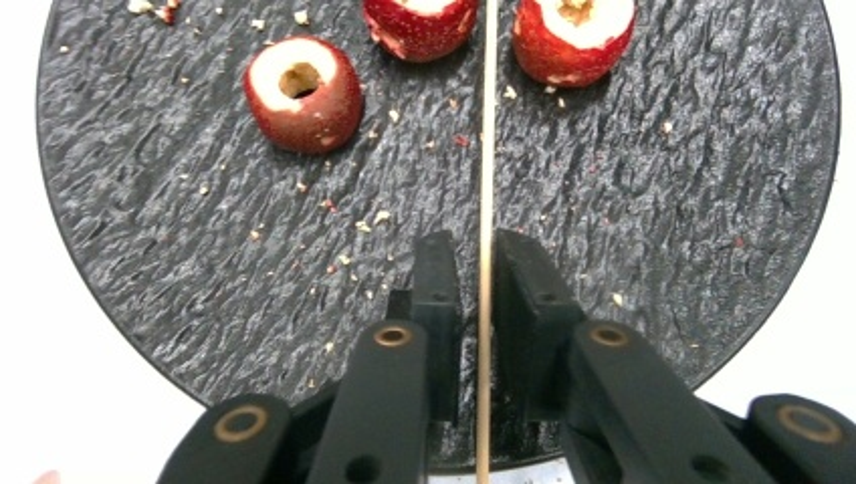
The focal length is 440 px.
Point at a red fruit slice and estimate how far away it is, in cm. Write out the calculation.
Pixel: (301, 83)
Edge pixels: (279, 43), (332, 149)
Span in pixels = sqrt((332 - 279)^2 + (149 - 43)^2) = 119 px
Actual span ≈ 2.9 cm
Depth = focal length * actual span / span in pixels = 440 * 2.9 / 119 = 10.7 cm
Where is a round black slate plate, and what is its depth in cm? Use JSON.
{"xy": [673, 214], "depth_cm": 11.4}
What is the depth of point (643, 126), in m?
0.123
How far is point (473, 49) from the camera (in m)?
0.130
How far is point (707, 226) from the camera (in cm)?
11.2
